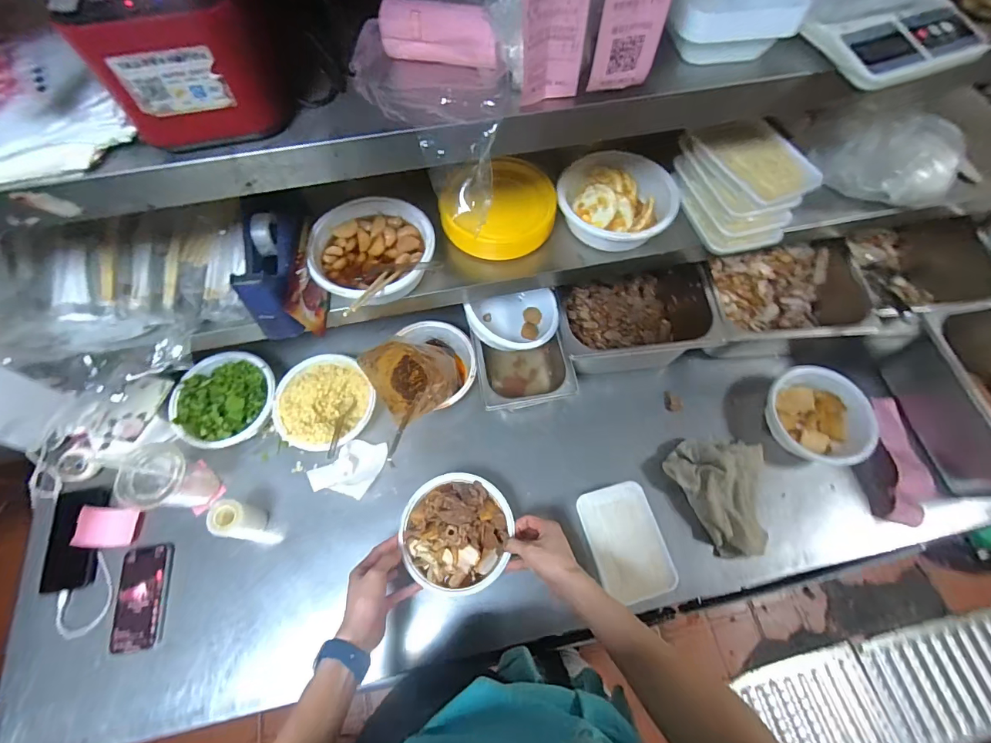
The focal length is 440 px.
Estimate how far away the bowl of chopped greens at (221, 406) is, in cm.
77.9
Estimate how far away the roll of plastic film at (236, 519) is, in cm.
68.2
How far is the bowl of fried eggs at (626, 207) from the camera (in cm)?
64.0
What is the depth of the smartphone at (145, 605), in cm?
67.4
